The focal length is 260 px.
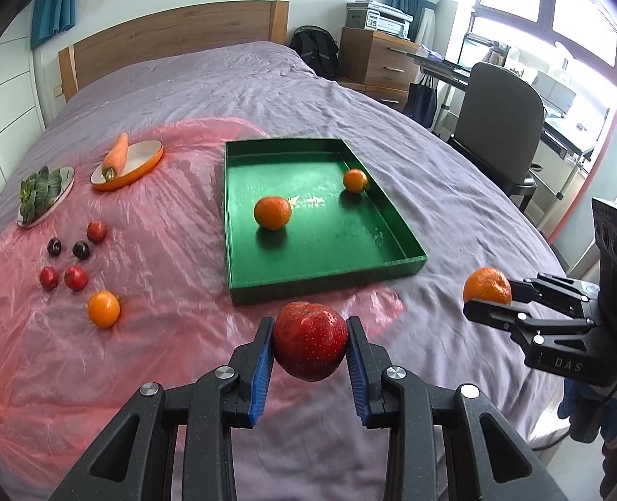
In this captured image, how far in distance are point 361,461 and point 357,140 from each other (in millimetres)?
557

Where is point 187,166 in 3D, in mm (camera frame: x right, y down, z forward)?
(-204, -143, 377)

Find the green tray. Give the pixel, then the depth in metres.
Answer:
(319,286), 0.252 metres

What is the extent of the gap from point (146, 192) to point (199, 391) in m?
0.382

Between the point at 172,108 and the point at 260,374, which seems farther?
the point at 172,108

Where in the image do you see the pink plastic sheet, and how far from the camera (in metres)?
(162, 269), 0.245 metres

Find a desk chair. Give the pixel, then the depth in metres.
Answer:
(502, 116), 0.687 metres

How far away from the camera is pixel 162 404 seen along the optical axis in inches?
2.31

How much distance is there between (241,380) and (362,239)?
274 millimetres

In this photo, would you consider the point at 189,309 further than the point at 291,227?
No

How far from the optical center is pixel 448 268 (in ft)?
0.984

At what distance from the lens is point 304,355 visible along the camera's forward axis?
9.2cm

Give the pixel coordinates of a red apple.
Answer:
(310, 346)

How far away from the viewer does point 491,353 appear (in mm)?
211

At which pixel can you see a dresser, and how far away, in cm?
(379,58), 131.4 cm

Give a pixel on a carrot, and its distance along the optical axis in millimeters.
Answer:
[118,162], 362 millimeters

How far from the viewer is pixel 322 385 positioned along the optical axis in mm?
197

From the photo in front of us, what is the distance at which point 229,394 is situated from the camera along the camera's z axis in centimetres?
7.0

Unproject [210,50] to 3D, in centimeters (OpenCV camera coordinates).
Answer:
(-53.1, -110.2, 99.5)

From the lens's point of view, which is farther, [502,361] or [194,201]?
[194,201]

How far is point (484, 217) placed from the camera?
375 millimetres

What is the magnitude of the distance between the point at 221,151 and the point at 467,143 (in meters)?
1.070

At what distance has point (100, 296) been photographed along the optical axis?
20.5cm
